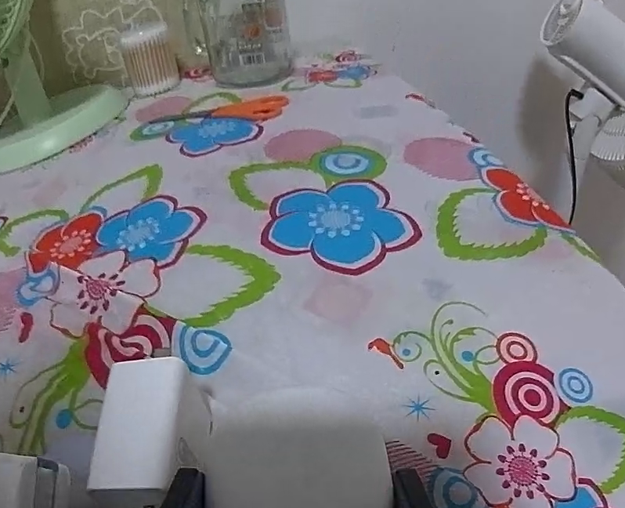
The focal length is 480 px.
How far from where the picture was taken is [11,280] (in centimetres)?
25.4

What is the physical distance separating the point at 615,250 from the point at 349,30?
78.6 cm

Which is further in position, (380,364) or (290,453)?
(380,364)

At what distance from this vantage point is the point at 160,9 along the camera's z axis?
0.513 meters

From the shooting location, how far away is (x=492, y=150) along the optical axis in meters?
0.737

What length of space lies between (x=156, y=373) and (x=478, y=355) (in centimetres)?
12.0

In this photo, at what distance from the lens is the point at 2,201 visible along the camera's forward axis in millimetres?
351

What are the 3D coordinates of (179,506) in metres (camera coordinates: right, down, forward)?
(-0.029, 0.053, 0.090)

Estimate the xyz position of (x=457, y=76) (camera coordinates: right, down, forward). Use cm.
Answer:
(20.6, -26.6, 64.9)

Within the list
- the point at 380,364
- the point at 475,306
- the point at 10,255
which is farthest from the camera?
the point at 10,255

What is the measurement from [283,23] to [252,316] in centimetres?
35.0

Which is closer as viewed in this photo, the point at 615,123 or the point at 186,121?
the point at 186,121

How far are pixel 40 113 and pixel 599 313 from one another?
514mm

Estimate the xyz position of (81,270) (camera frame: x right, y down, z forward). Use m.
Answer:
(-0.129, 0.005, 0.250)

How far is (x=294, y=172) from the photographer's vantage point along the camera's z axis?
305 mm

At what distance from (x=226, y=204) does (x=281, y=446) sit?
19.6 cm

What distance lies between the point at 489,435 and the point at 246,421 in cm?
8.9

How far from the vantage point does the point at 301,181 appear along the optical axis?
29.3cm

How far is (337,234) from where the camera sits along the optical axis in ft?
0.810

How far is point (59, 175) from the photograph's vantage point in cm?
36.3

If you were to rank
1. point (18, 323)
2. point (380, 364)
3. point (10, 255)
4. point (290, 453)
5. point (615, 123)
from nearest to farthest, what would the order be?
point (290, 453)
point (380, 364)
point (18, 323)
point (10, 255)
point (615, 123)

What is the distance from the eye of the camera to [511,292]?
20.4 cm

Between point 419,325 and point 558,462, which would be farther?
point 419,325
